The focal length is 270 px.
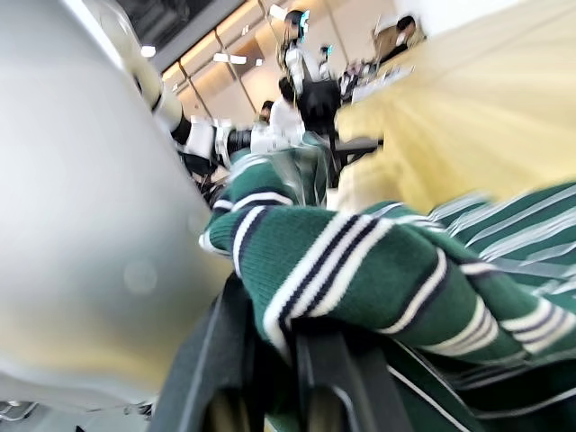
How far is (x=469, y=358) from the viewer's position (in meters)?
0.07

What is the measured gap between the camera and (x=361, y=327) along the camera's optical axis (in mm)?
61

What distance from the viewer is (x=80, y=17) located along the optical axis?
0.495 ft

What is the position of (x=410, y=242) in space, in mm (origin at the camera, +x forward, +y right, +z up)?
(59, 27, -2)

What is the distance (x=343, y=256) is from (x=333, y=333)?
1.7cm

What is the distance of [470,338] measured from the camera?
6.1 cm

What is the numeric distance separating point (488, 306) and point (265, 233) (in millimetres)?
54

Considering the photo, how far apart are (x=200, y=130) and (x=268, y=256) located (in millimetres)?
455

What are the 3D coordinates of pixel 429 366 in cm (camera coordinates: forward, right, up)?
(7.5, 3.9, -3.7)

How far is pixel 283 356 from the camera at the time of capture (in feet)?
0.20

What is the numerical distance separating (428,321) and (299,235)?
1.29 inches

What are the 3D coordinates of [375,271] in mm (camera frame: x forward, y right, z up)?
(57, 19, -8)

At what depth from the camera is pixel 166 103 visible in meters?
0.41

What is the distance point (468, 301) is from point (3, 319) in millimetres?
175

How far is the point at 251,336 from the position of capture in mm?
62

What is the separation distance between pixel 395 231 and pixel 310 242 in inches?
0.73

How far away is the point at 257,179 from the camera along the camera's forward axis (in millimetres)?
80

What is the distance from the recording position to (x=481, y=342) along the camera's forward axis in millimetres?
62
